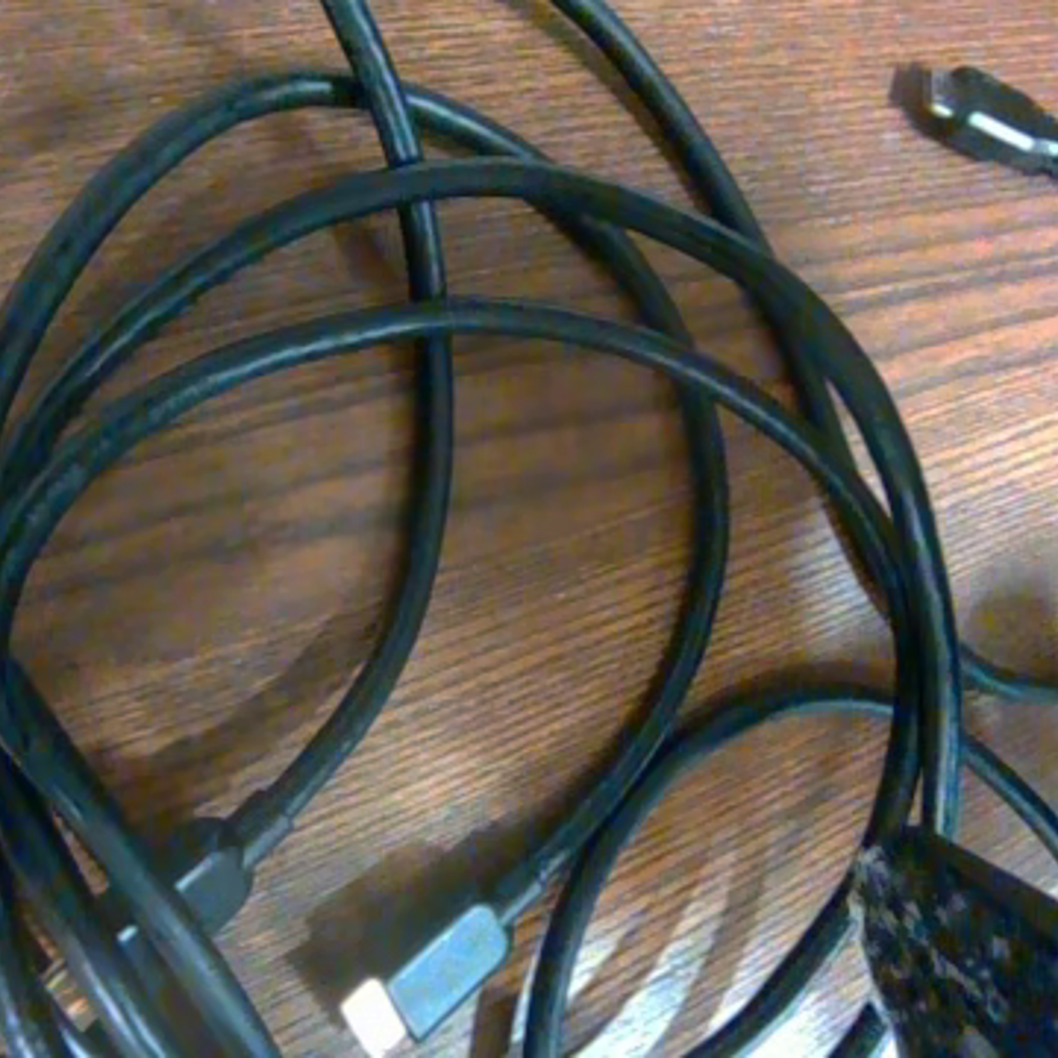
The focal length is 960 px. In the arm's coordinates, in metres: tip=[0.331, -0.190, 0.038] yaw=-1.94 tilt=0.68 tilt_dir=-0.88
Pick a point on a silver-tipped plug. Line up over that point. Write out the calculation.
Silver-tipped plug: at (427, 965)
Going straight down, the gripper lands at: (307, 802)
Gap right in the image ~ 0.018 m
Gap up in the image ~ -0.023 m
Image right, in the arm's axes = (cos(yaw), sin(yaw)) = (cos(-1.94), sin(-1.94)) = (-0.361, -0.933)
Image up, in the arm's axes = (-sin(yaw), cos(yaw)) = (0.933, -0.361)
Move = gap right * image right + gap up * image up = 0.018 * (-0.361, -0.933) + (-0.023) * (0.933, -0.361) = (-0.028, -0.008) m
New position = tip + move = (0.331, -0.190) + (-0.028, -0.008) = (0.303, -0.198) m
Distance to move = sqrt((-0.028)**2 + (-0.008)**2) = 0.029 m
Lined up to begin with (within 0.02 m)? 0.029 >= 0.02, so no
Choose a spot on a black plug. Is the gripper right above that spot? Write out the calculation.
Black plug: at (994, 119)
Going straight down, the gripper lands at: (307, 802)
Gap right in the image ~ 0.145 m
Gap up in the image ~ 0.136 m
Image right, in the arm's axes = (cos(yaw), sin(yaw)) = (cos(-1.94), sin(-1.94)) = (-0.361, -0.933)
Image up, in the arm's axes = (-sin(yaw), cos(yaw)) = (0.933, -0.361)
Move = gap right * image right + gap up * image up = 0.145 * (-0.361, -0.933) + 0.136 * (0.933, -0.361) = (0.075, -0.184) m
New position = tip + move = (0.331, -0.190) + (0.075, -0.184) = (0.406, -0.374) m
Distance to move = sqrt(0.075**2 + (-0.184)**2) = 0.199 m
Lined up (within 0.02 m)? 0.199 >= 0.02, so no
